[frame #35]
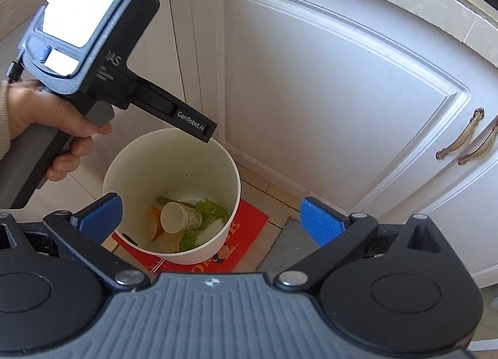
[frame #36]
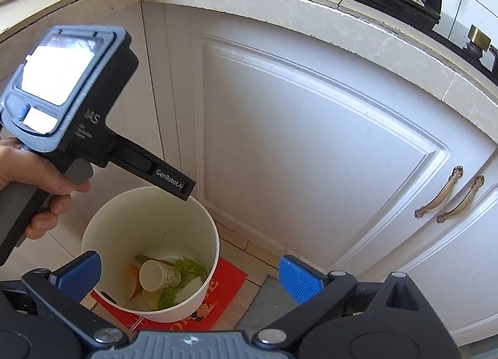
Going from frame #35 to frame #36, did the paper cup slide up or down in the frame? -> Down
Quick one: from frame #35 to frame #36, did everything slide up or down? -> Down
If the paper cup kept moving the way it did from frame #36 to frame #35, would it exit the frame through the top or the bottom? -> The top
